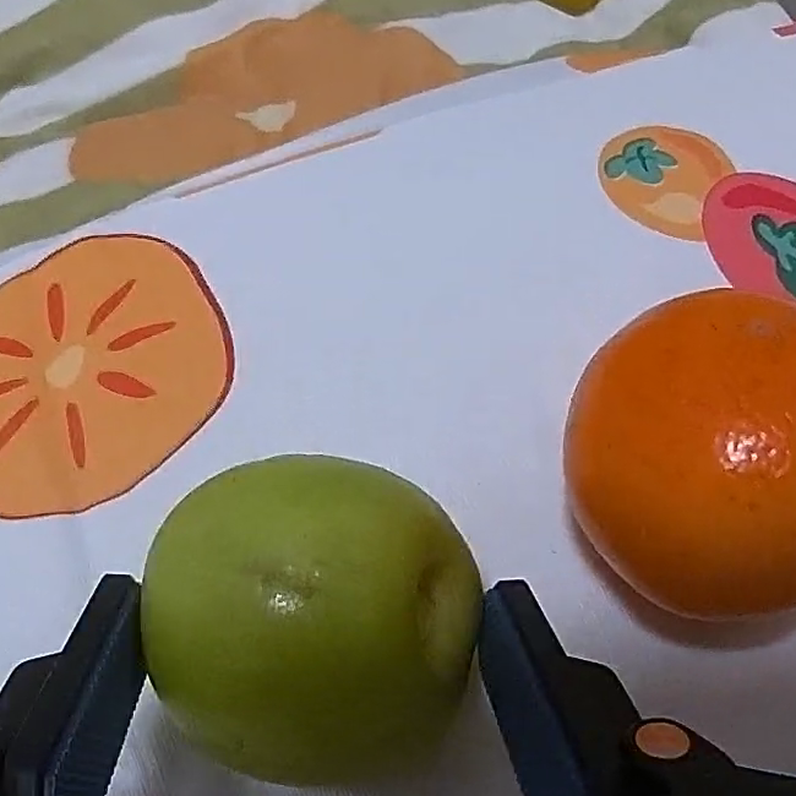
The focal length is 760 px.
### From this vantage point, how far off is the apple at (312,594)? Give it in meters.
0.094

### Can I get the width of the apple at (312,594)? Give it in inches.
1.9

